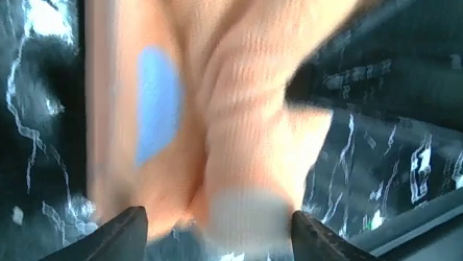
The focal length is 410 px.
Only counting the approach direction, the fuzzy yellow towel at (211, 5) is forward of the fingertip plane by 4 centimetres.
